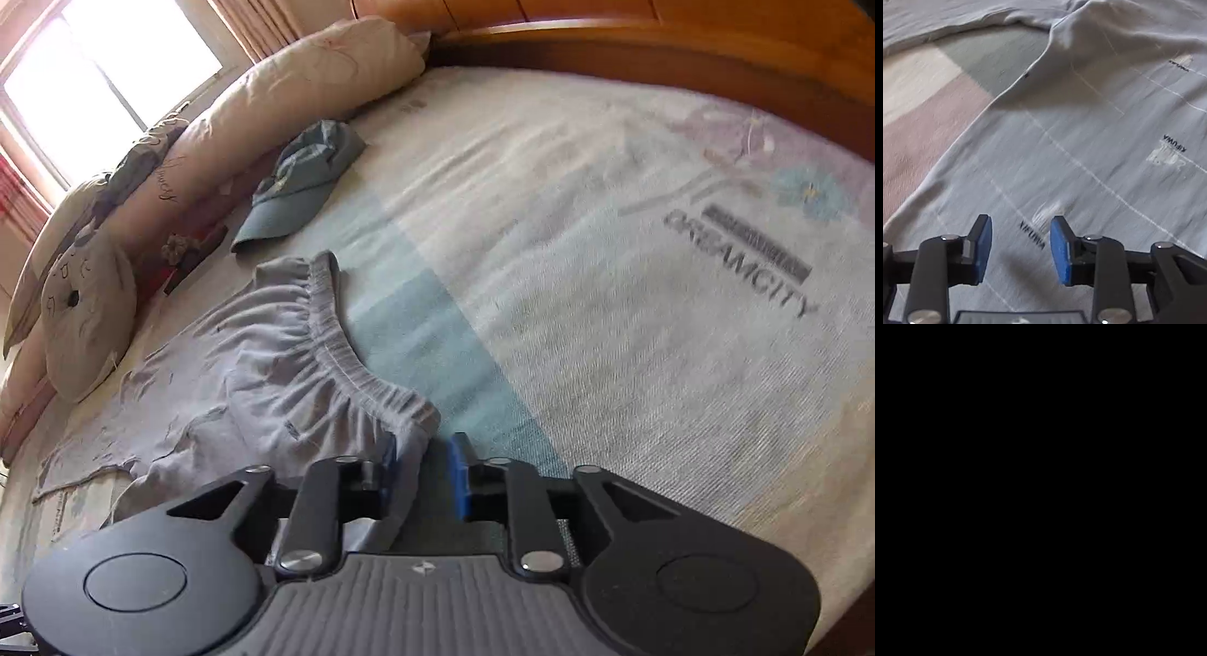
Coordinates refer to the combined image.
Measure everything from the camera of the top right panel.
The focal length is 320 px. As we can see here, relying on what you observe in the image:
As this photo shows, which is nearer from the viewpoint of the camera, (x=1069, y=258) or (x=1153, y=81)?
(x=1069, y=258)

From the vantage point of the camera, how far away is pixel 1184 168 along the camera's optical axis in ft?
0.671

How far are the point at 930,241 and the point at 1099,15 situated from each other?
0.758 ft

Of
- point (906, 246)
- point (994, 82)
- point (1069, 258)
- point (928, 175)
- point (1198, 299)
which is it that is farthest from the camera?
point (994, 82)

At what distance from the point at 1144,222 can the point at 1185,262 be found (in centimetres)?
10.2

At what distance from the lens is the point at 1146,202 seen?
7.60 inches

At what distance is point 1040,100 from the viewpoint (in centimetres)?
22.9

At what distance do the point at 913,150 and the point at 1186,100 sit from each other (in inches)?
8.19

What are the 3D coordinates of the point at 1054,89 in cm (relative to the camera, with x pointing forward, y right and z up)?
(23.4, 0.7, 5.4)

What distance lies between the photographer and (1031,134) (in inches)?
8.50

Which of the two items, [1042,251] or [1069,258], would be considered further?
[1042,251]

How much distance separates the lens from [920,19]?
0.946 feet

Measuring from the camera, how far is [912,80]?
0.249 metres

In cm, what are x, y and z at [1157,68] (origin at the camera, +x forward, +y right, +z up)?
(25.1, 9.5, 7.6)

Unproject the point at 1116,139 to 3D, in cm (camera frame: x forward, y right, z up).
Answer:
(21.5, 4.8, 1.4)

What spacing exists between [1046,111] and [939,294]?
0.172 m

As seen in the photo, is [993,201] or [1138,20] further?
[1138,20]

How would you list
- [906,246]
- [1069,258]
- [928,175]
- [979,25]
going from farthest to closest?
[979,25]
[928,175]
[906,246]
[1069,258]

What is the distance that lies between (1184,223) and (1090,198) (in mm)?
62

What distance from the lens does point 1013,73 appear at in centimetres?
24.7

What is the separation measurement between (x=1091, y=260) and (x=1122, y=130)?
5.26 inches

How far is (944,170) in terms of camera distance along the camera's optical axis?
0.665ft

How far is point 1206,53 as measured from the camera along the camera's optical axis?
265 millimetres
